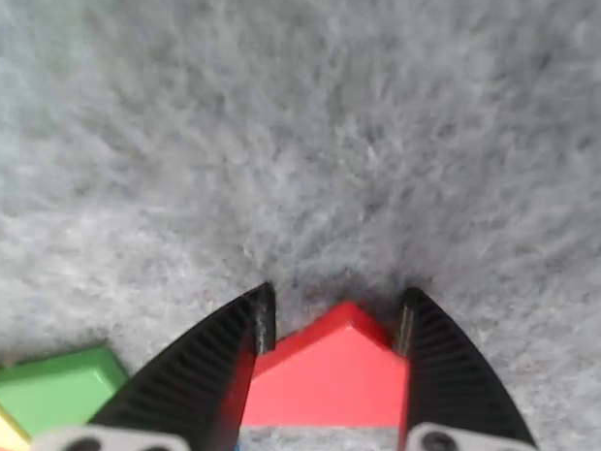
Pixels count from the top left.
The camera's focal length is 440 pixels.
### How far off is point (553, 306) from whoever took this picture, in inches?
~4.7 inches

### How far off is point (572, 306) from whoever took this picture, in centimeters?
~12.1 centimeters

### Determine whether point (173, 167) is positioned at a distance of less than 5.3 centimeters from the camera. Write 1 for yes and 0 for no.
0

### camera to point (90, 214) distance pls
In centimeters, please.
~10.3 centimeters

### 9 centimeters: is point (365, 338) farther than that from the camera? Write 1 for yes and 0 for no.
1

